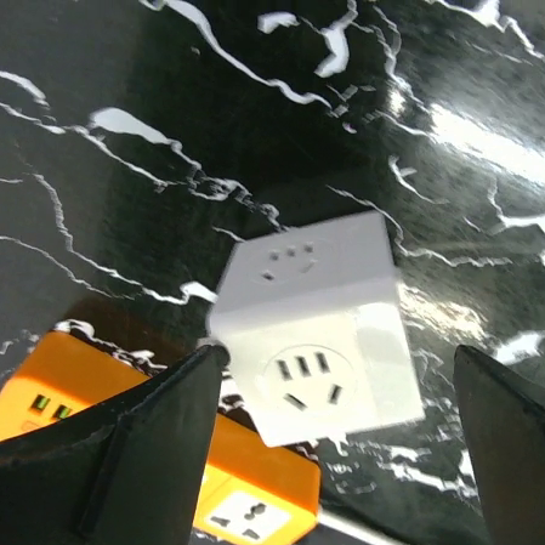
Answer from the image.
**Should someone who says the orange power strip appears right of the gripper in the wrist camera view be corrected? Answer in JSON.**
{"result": "yes"}

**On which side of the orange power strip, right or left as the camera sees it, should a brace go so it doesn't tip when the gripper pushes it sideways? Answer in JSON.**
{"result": "left"}

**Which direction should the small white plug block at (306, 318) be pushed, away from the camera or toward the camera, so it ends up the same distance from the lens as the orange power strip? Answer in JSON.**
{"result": "away from the camera"}

